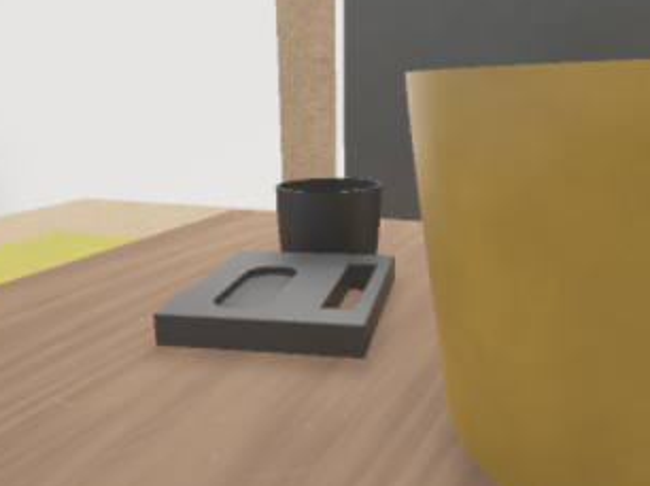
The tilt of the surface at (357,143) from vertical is 0 degrees.
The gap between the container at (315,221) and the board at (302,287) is 6 mm.
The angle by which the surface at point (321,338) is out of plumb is 0 degrees.
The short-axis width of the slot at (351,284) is 15 mm.
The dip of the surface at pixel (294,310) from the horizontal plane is 1 degree.
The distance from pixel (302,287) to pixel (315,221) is 75 mm.
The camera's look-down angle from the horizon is 13 degrees.
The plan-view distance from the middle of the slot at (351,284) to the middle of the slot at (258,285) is 44 mm.
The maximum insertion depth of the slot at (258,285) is 5 mm.
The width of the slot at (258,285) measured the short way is 26 mm.
